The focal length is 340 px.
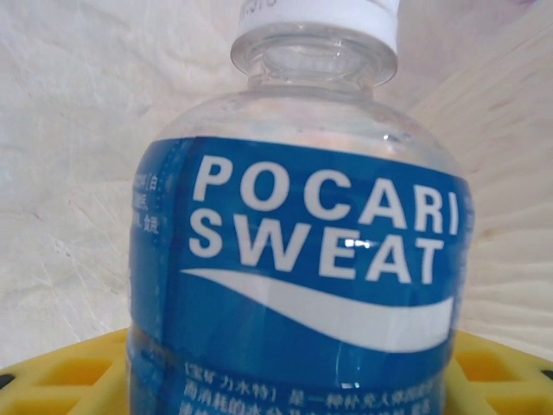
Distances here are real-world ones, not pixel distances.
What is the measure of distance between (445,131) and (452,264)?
5.83 inches

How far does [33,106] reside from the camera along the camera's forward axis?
19.9 centimetres

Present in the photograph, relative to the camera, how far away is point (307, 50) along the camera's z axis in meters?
0.071

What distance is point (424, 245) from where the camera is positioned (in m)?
0.050

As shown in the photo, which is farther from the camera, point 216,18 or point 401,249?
point 216,18

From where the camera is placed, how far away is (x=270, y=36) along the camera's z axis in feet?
0.238

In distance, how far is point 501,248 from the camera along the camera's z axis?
0.143m

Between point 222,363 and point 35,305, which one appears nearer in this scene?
point 222,363

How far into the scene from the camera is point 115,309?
0.620 ft

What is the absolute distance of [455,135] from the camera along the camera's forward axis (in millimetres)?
170

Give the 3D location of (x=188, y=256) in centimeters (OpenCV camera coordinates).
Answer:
(-1.2, 0.7, 5.0)

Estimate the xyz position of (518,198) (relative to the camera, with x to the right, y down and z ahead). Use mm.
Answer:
(98, -4, 133)

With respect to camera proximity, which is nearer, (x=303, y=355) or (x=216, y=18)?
(x=303, y=355)

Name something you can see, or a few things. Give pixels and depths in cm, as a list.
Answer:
- blue bottle (302, 259): 4.7 cm

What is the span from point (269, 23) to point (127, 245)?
164 mm

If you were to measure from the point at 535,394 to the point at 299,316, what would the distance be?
4.4 centimetres

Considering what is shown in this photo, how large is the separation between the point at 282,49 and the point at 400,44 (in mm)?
287

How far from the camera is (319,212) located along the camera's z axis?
0.047 m
